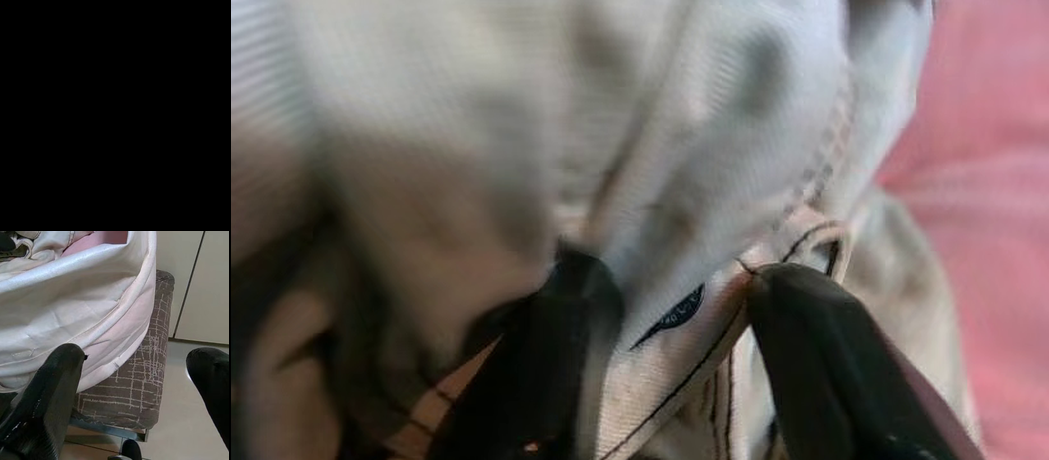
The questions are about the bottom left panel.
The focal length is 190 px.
Euclidean distance the brown patterned chair near (135, 383) to the spot at (115, 319) (cm): 14.6
spatial distance the spot at (42, 242) to the spot at (210, 394) (cm): 27.7
proximity winner the spot at (210, 394) vs the brown patterned chair near (135, 383): spot at (210, 394)
real distance the spot at (32, 249) to the spot at (112, 281) (cm): 13.8
measured distance the spot at (136, 289) to the spot at (28, 271) (cm): 12.4
which nearer the spot at (136, 289) or the spot at (28, 271): spot at (28, 271)
the spot at (32, 249) camera depth (cm): 25.6
the spot at (112, 281) depth value (cm): 19.4
